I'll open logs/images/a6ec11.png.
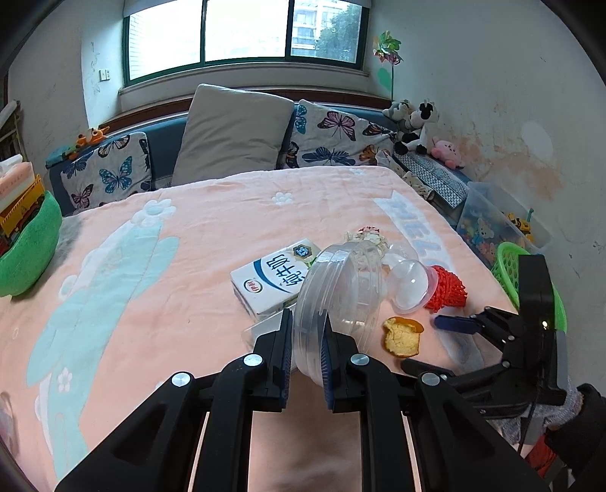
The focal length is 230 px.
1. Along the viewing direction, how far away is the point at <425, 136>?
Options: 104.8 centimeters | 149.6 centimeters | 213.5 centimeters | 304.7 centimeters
104.8 centimeters
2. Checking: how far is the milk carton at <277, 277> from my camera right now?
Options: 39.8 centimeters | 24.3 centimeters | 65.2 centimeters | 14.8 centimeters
24.3 centimeters
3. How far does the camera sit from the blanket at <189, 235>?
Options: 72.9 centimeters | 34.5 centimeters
34.5 centimeters
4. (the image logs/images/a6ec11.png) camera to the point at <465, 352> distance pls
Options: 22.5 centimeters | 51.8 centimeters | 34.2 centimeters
22.5 centimeters
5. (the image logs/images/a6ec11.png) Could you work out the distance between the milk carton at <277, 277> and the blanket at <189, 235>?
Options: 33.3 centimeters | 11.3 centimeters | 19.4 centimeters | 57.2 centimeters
19.4 centimeters
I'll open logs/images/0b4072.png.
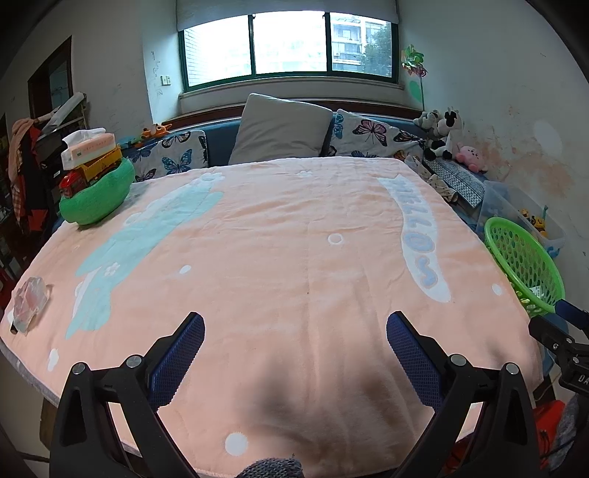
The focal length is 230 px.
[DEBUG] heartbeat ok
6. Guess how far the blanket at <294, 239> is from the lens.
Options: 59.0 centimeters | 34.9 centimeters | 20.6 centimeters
34.9 centimeters
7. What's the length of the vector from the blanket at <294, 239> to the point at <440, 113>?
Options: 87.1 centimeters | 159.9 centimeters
159.9 centimeters
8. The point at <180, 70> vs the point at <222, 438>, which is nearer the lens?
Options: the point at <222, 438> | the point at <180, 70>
the point at <222, 438>
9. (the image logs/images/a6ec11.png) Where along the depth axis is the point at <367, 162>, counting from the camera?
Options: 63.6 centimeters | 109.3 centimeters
109.3 centimeters
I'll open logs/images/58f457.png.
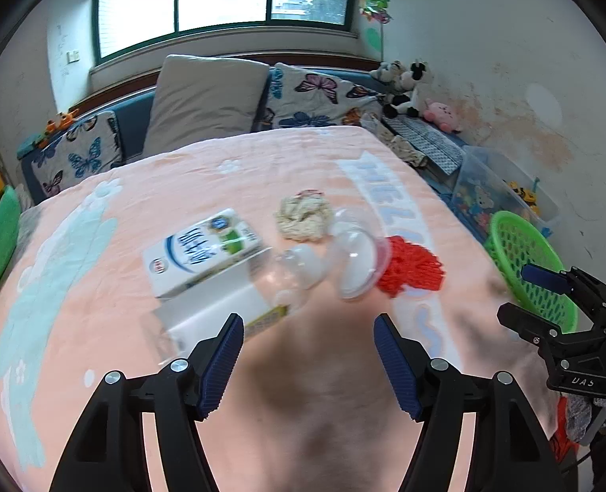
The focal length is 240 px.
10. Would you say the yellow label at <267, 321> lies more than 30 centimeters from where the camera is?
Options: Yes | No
No
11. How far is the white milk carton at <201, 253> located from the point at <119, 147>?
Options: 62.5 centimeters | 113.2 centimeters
113.2 centimeters
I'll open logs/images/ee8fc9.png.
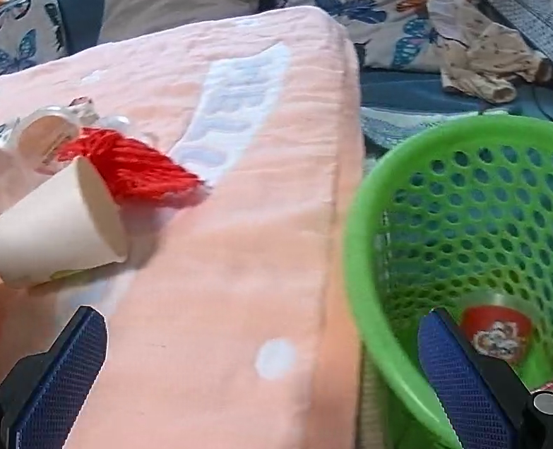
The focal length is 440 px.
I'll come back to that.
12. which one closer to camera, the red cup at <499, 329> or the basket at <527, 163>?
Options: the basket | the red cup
the basket
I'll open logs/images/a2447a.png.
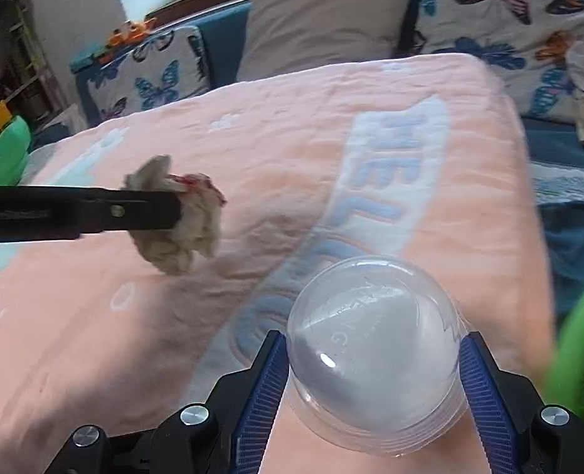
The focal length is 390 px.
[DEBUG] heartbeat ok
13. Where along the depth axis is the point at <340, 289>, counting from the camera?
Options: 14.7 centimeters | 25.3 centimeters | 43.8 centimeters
14.7 centimeters
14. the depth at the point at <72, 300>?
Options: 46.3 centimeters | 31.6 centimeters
31.6 centimeters
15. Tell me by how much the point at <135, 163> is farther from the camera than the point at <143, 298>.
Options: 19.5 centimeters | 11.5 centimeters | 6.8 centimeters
19.5 centimeters
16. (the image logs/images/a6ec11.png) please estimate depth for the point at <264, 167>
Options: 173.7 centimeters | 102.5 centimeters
102.5 centimeters
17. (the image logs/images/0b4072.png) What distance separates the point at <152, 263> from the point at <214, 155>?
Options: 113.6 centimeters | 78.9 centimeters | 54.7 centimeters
113.6 centimeters
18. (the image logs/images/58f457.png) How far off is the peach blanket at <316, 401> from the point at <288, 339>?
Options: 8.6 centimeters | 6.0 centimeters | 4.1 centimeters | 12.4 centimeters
6.0 centimeters
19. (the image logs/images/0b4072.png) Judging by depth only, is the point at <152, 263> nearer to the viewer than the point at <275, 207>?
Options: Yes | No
Yes
